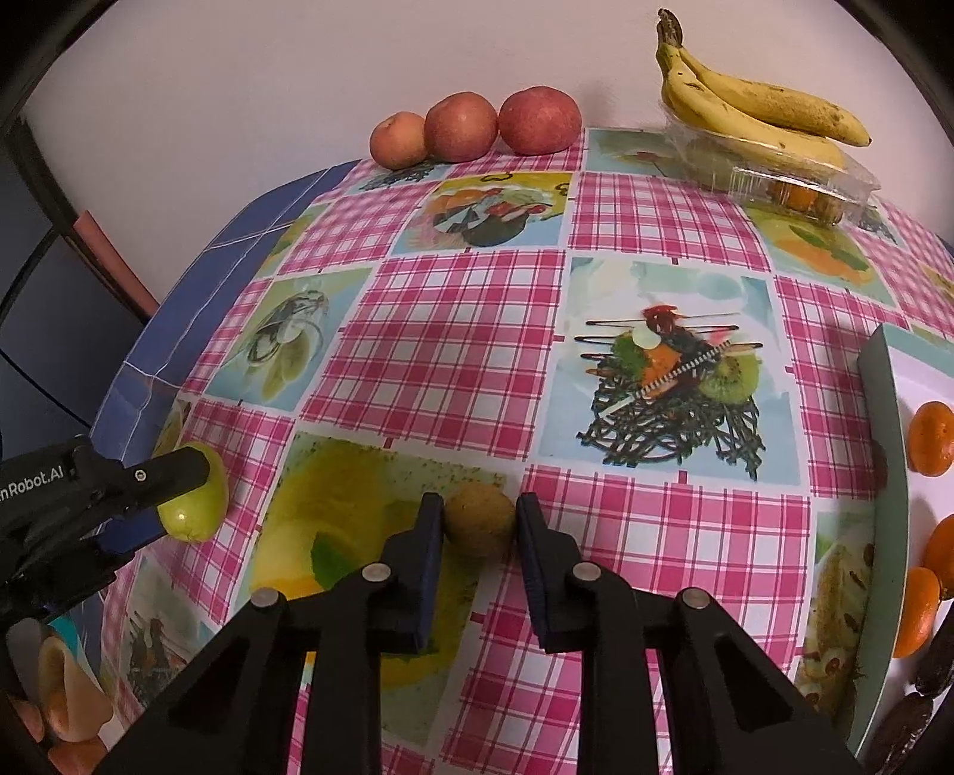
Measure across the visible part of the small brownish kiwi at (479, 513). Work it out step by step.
Actual size ≈ 2.6 cm
Opposite edges: (479, 481), (479, 560)
Size in the image = 560 - 481 = 79 px
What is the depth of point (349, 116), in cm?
34.8
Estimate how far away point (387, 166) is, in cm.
32.5
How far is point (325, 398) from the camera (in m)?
0.181
